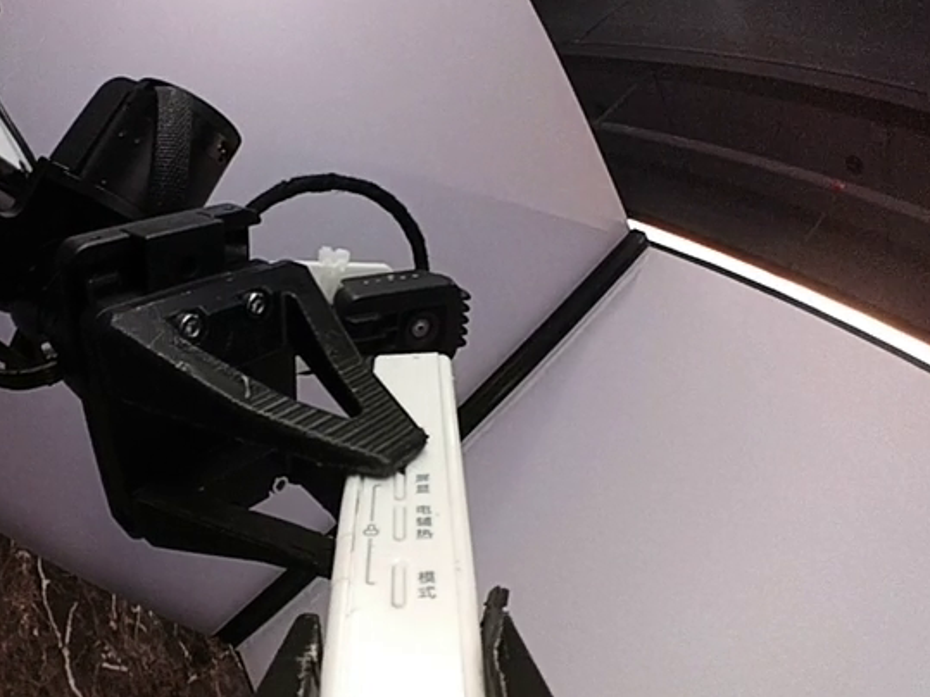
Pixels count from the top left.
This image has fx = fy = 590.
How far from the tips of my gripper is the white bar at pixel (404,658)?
That's about 0.018 m.
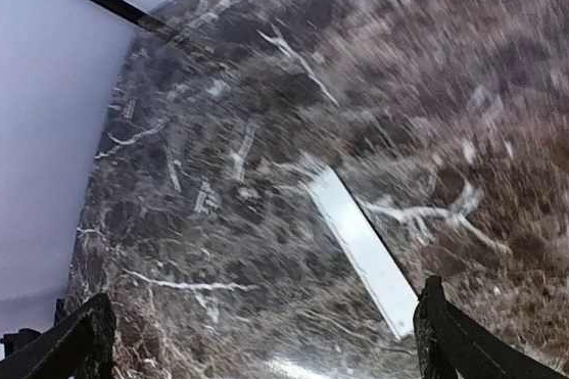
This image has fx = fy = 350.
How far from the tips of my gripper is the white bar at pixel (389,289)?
That's about 0.177 m.
